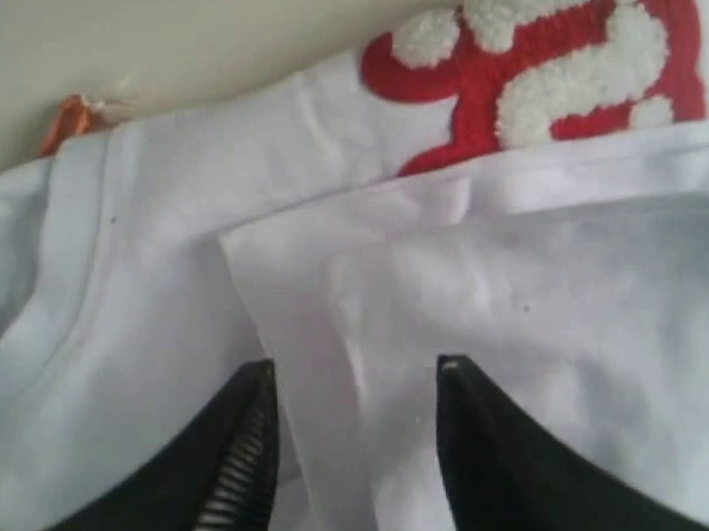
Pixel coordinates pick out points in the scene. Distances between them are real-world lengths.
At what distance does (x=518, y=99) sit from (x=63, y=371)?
0.172 metres

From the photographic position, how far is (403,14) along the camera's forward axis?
18.9cm

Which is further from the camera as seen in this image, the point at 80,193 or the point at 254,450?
the point at 80,193

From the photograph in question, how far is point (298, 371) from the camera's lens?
180 millimetres

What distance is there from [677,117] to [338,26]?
0.342 ft

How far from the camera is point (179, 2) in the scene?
7.63 inches

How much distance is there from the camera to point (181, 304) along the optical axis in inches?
7.90

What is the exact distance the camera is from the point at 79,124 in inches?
7.73

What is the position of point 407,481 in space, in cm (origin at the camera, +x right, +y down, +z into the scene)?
(1.5, 6.0, 16.8)

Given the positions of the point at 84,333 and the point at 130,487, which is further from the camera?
the point at 84,333

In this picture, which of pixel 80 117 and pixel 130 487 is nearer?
pixel 130 487

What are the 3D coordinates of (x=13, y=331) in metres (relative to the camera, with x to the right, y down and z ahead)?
(-0.118, 0.023, 0.206)

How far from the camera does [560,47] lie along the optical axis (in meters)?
0.151

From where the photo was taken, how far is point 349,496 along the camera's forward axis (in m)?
0.176

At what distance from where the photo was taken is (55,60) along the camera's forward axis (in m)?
0.198

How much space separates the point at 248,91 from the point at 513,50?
8.7 centimetres

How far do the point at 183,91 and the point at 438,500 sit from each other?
15.0 cm

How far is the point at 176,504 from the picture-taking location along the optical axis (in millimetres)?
70

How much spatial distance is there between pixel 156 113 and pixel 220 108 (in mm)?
24

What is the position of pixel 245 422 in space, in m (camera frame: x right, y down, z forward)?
(-0.017, 0.024, 0.092)
